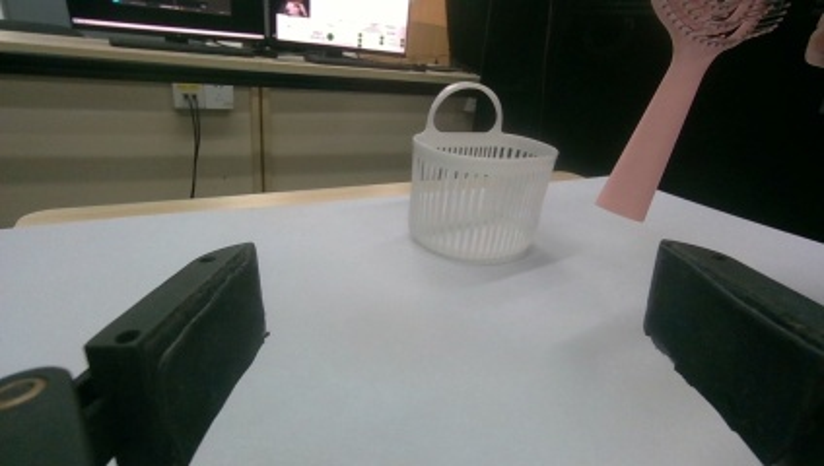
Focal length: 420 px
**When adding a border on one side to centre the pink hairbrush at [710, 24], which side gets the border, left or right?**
Right.

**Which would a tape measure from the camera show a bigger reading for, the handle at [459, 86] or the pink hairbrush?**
The handle.

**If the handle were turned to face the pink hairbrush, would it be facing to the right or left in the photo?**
Right.

